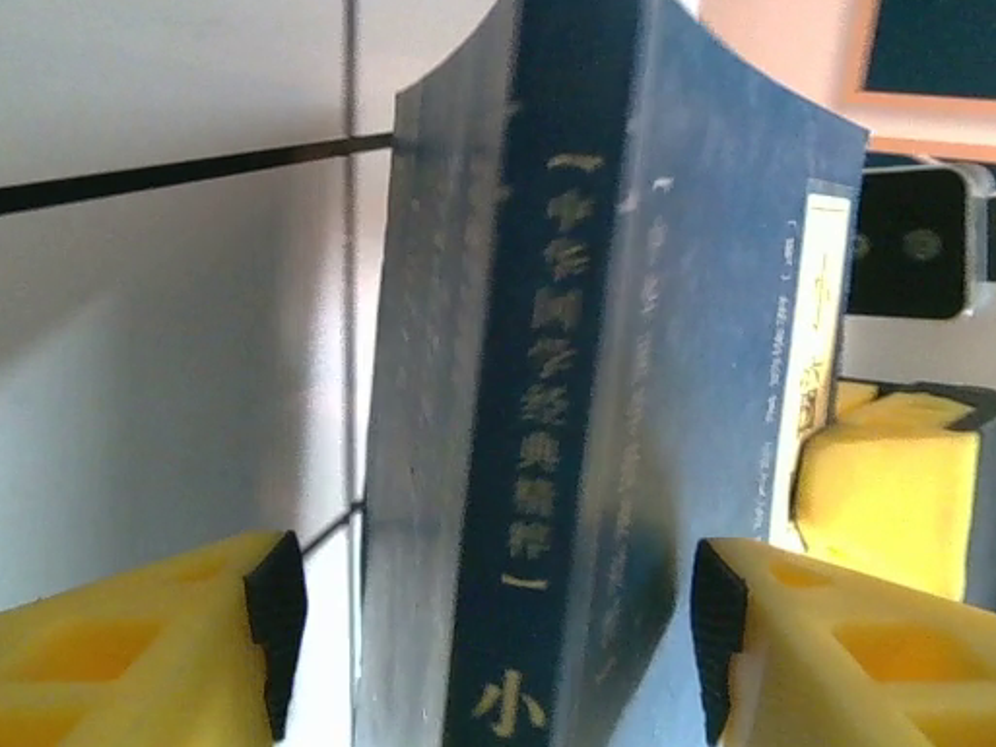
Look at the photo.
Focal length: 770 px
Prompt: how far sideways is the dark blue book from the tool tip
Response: right 4 mm

